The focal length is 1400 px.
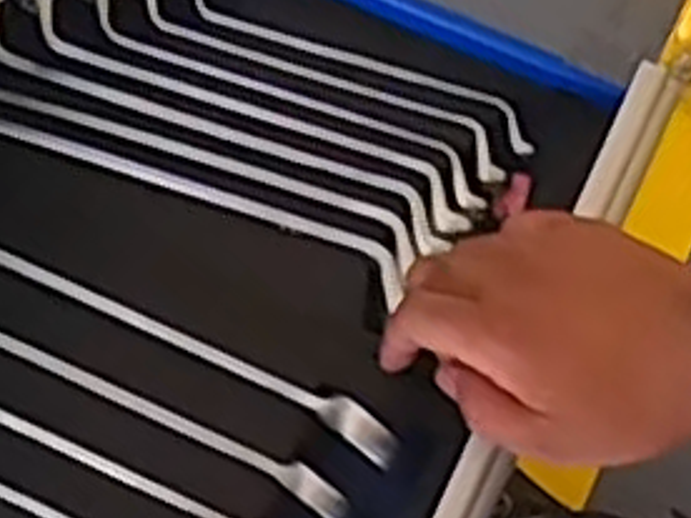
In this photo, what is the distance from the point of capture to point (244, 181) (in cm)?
63.3

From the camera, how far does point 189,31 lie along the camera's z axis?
65.2 cm

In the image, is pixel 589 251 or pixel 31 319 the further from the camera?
pixel 31 319

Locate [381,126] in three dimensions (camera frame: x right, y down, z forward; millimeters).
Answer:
(16, -60, 637)

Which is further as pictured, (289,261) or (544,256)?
(289,261)

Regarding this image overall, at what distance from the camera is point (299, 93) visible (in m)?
0.65

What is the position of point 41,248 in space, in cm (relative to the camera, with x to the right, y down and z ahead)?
(-13.5, -0.4, 62.3)

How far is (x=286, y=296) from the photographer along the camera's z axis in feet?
2.03

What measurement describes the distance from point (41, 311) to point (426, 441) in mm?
179

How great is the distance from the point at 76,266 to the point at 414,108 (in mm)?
167

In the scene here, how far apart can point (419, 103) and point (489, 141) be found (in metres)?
0.04

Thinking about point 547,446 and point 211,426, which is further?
point 211,426

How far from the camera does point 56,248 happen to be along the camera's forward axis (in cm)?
62.3

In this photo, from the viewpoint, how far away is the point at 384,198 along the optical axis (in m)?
0.62

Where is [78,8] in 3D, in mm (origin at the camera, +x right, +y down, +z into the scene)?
(-123, -115, 656)

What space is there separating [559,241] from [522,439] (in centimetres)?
8.1

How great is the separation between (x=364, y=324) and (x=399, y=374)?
0.03 meters

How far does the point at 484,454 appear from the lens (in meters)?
0.56

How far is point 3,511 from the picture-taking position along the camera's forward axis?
0.60 metres

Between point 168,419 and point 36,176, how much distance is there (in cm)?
12.6

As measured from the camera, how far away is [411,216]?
62.1 centimetres
